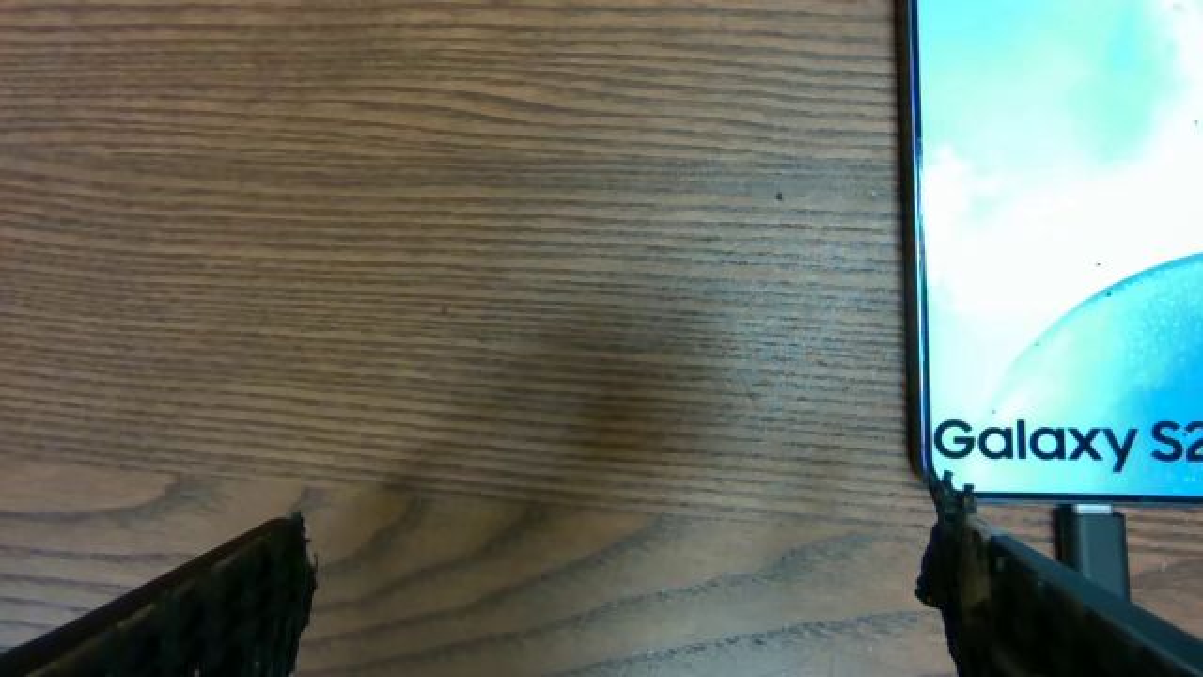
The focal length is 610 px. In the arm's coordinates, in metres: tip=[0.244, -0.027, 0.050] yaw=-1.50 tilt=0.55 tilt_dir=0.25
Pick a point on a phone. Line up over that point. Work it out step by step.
Phone: at (1055, 83)
Where the gripper would land: (624, 492)
Gap right in the image ≈ 0.101 m
Gap up in the image ≈ 0.098 m
Image right, in the arm's axes = (cos(yaw), sin(yaw)) = (cos(-1.50), sin(-1.50)) = (0.071, -0.997)
Image up, in the arm's axes = (-sin(yaw), cos(yaw)) = (0.997, 0.071)
Move = gap right × image right + gap up × image up = 0.101 × (0.071, -0.997) + 0.098 × (0.997, 0.071) = (0.105, -0.094) m
Target = tip + move = (0.244, -0.027) + (0.105, -0.094) = (0.349, -0.121) m
Distance to move = √(0.105² + (-0.094)²) = 0.141 m
Lined up already (within 0.02 m)? 0.141 ≥ 0.02, so no
